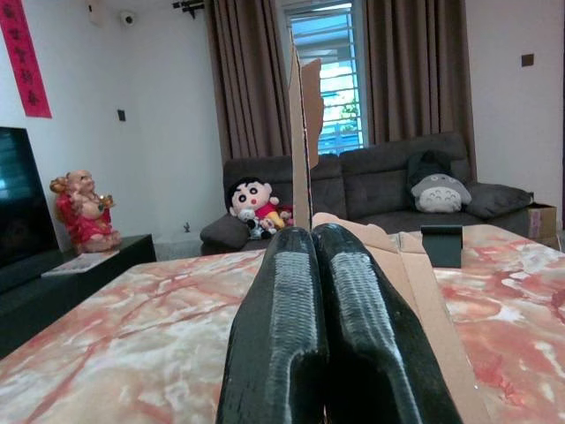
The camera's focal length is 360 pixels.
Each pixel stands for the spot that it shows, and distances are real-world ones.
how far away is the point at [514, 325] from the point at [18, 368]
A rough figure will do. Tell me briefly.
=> Roughly 61 cm.
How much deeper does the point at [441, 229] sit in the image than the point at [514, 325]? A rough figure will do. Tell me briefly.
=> Just about 23 cm.
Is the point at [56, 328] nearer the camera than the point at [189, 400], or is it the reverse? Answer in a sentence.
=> The point at [189, 400] is the nearer one.
